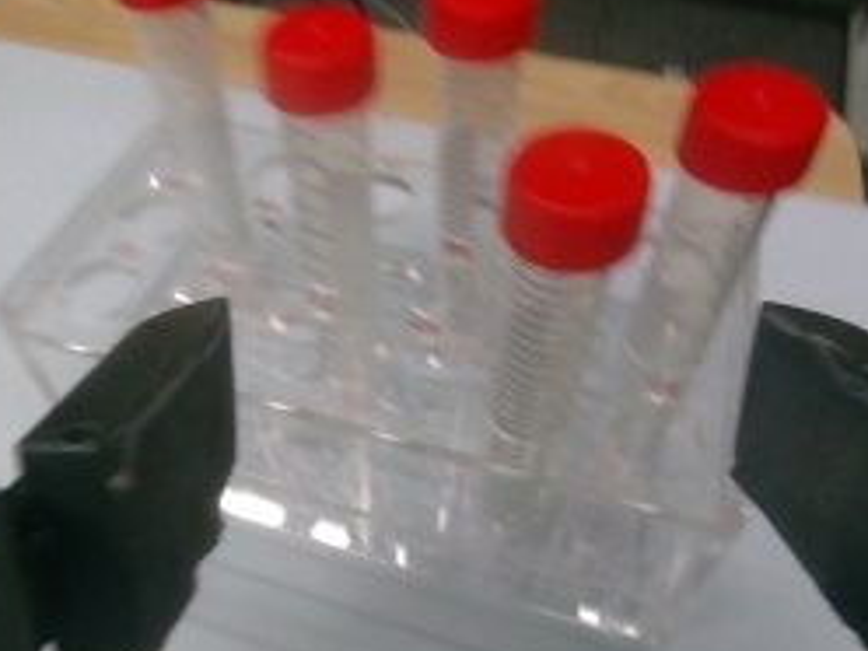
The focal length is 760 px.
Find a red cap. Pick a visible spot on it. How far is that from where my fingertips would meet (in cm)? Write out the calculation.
Where the fingertips would meet: pixel (471, 351), depth ~ 11.2 cm
Red cap: pixel (579, 173), depth ~ 10.5 cm
Forward = object depth - fingertip depth = 10.5 - 11.2 = -0.7 cm
Right of the fingertips ~ 1.4 cm
Down from the fingertips ~ -2.5 cm
Straight-line distance = sqrt(forward**2 + right**2 + down**2) = sqrt((-0.7)**2 + 1.4**2 + (-2.5)**2) = 2.9 cm
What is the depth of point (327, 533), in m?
0.20
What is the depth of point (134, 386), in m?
0.07
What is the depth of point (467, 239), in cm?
17.6
